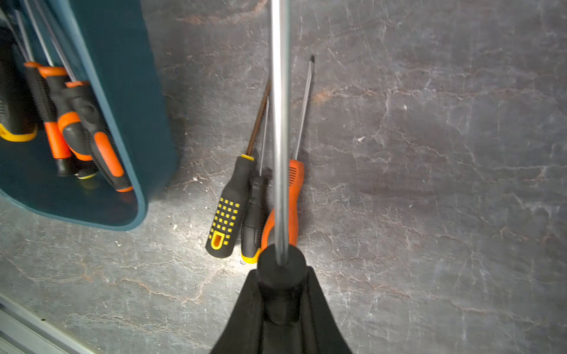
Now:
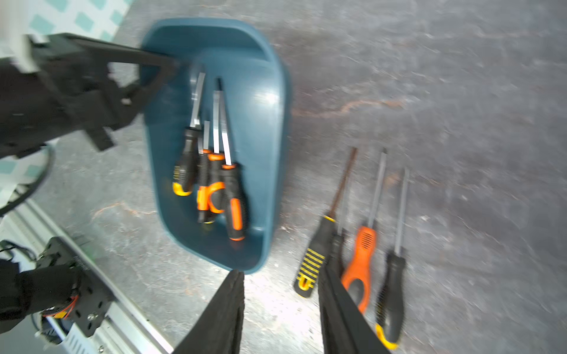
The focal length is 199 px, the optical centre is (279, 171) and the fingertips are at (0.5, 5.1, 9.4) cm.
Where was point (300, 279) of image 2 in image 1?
[212, 237]
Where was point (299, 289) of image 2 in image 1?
[212, 249]
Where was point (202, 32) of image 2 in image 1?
out of view
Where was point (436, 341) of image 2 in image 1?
[373, 276]
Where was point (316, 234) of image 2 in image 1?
[231, 179]
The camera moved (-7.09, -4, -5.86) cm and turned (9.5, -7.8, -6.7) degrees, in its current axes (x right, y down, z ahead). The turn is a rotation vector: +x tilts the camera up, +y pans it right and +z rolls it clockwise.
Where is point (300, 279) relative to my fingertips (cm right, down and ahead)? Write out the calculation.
Match in image 1: (212, 237)
Lens distortion: small
With the camera's turn undone = (212, 237) rotated by (-9.5, 7.8, 6.7) degrees = (228, 265)
Disparity in x = 228 - 300 = -72 px
Pixels from centre = 228 - 279 = -51 px
Depth = (focal length * move right - pixels from centre * move ahead) / disparity = (199 * (-7.09) - (-51) * (-5.86)) / (-72) = (-1410.91 - 298.86) / (-72) = -1709.77 / (-72) = 23.7 cm
Right of the camera ≈ 2.5 cm
Down from the camera ≈ 11.9 cm
Offset = (right, down, depth) - fingertips = (2.5, 11.9, 23.7) - (0.5, 5.1, 9.4) = (2.0, 6.8, 14.3) cm
Would the fingertips close on that exact spot? no
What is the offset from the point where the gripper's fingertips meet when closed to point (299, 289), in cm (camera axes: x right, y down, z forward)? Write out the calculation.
Match in image 1: (212, 249)
Lens distortion: small
With the camera's turn undone = (212, 249) rotated by (-9.5, 7.8, 6.7) degrees = (226, 278)
Disparity in x = 226 - 299 = -73 px
Pixels from centre = 226 - 279 = -53 px
Depth = (focal length * move right - pixels from centre * move ahead) / disparity = (199 * (-7.09) - (-53) * (-5.86)) / (-73) = (-1410.91 - 310.58) / (-73) = -1721.49 / (-73) = 23.6 cm
Right of the camera ≈ 2.5 cm
Down from the camera ≈ 13.1 cm
Offset = (right, down, depth) - fingertips = (2.5, 13.1, 23.6) - (0.5, 5.1, 9.4) = (2.0, 8.0, 14.2) cm
Would the fingertips close on that exact spot? no
